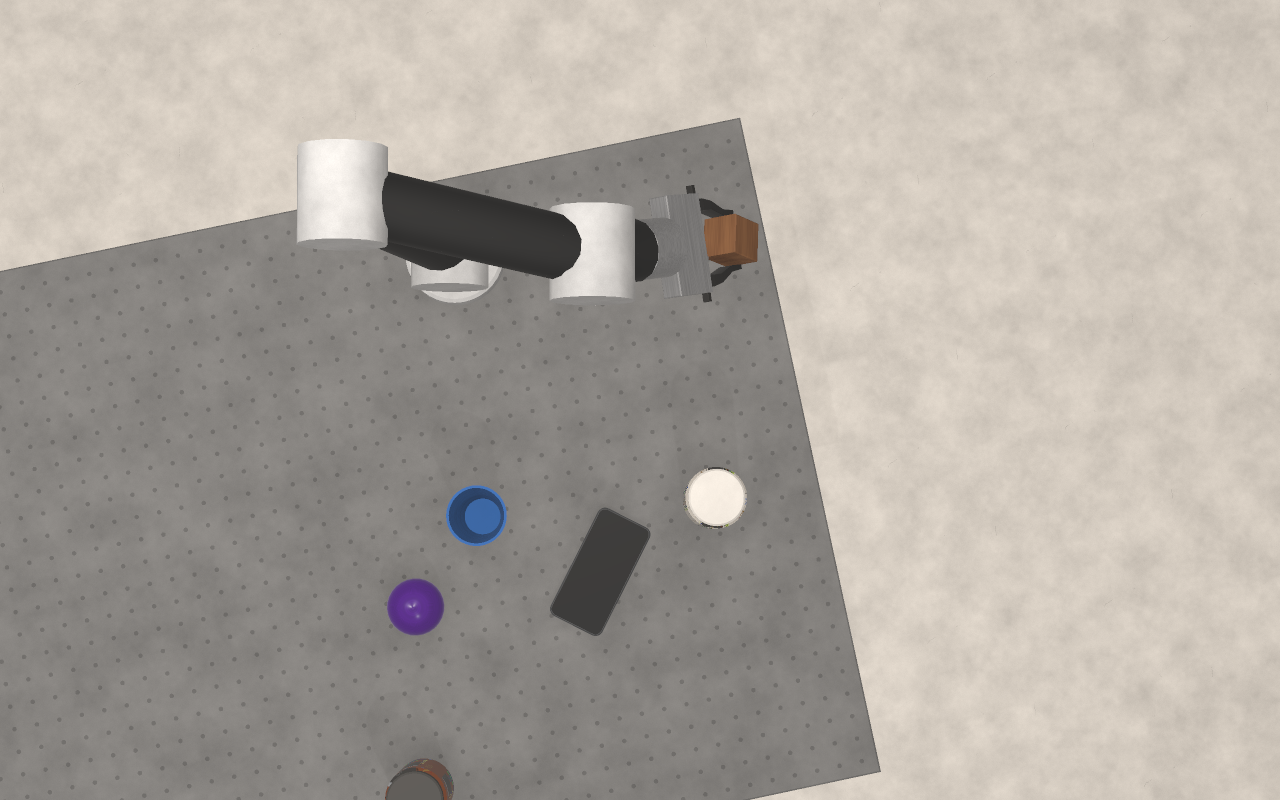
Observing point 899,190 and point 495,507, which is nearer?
point 495,507

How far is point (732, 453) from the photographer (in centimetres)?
253.0

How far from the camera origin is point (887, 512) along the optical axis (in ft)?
10.65

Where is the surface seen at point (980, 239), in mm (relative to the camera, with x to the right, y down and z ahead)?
(524, -247, 3274)

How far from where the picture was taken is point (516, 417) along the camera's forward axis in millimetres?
2532

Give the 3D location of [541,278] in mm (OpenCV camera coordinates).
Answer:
(-118, -145, 2542)

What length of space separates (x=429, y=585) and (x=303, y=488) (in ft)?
0.65

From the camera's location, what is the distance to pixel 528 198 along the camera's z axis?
254.9cm

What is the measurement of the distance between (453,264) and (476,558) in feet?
1.20

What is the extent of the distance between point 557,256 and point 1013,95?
135.0 cm

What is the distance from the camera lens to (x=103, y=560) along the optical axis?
2.52 metres

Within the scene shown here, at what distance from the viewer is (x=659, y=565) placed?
2521 millimetres

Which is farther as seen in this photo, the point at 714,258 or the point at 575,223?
the point at 714,258

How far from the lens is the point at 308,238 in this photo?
6.710 feet

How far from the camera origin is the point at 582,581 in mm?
2512

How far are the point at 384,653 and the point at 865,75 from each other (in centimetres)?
129.1

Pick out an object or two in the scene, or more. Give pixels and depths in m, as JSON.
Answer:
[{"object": "jar", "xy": [715, 498], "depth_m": 2.374}, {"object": "phone", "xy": [600, 571], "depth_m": 2.512}]
